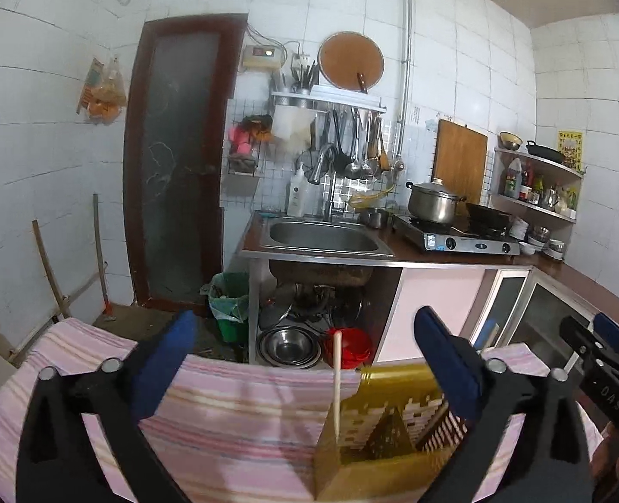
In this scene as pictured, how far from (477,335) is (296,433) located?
1.35 m

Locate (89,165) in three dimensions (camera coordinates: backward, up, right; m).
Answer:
(-1.125, 0.491, -1.313)

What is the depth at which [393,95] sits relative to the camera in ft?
4.10

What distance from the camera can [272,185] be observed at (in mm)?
1363

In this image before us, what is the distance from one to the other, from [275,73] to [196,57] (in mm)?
472

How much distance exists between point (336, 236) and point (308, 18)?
1.21 metres

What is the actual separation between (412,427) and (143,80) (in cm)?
177.9

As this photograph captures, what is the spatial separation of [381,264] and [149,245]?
1.34m

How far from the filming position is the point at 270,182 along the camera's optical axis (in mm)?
1356

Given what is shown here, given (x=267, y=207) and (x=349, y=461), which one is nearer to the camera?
(x=349, y=461)

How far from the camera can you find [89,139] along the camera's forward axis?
105.2 centimetres

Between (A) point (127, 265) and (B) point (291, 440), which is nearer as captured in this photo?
(B) point (291, 440)

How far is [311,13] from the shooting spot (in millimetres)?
1024

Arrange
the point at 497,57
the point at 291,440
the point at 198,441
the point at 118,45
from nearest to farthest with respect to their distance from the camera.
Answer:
the point at 198,441
the point at 291,440
the point at 118,45
the point at 497,57

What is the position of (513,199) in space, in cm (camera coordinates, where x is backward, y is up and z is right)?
(-136.6, 32.2, 136.5)

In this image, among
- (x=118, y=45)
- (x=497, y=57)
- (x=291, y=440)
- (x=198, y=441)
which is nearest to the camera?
(x=198, y=441)

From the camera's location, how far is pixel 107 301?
141.1cm

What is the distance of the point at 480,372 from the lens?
0.07 meters

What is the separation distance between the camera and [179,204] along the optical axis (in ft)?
4.49

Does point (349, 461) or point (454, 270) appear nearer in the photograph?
point (349, 461)

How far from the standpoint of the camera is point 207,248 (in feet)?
4.83

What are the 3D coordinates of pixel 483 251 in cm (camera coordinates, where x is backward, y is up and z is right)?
(-109.5, -1.4, 84.4)

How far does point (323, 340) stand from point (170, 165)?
4.048ft
